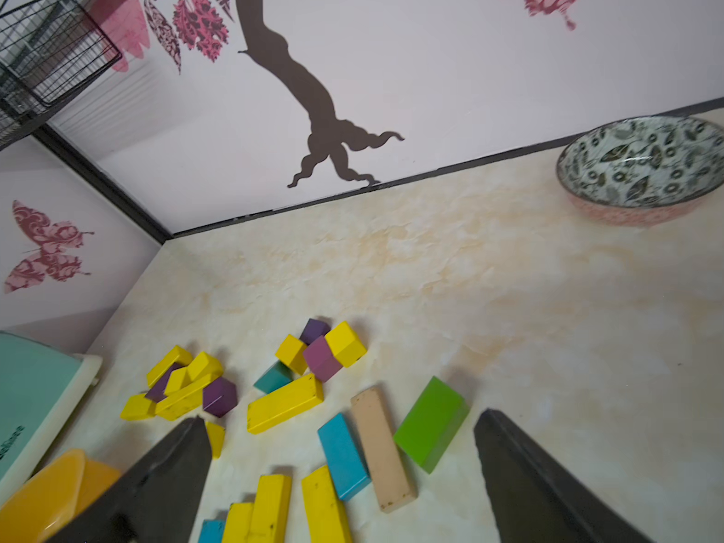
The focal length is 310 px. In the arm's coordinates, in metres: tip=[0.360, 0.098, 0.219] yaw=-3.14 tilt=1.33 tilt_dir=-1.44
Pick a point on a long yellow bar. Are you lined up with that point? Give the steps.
Long yellow bar: at (285, 401)
Spot straight below the gripper: below the picture
Error right in the picture ≈ -0.165 m
Error up in the picture ≈ 0.116 m
Picture right, in the arm's axes = (cos(yaw), sin(yaw)) = (cos(-3.14), sin(-3.14)) = (-1.000, -0.002)
Picture up, in the arm's axes = (-sin(yaw), cos(yaw)) = (0.002, -1.000)
Move = error right × picture right + error up × picture up = -0.165 × (-1.000, -0.002) + 0.116 × (0.002, -1.000) = (0.165, -0.116) m
New position = tip + move = (0.360, 0.098) + (0.165, -0.116) = (0.525, -0.018) m
Length of the move = √(0.165² + (-0.116)²) = 0.202 m
Lined up (within 0.02 m)? 0.202 ≥ 0.02, so no
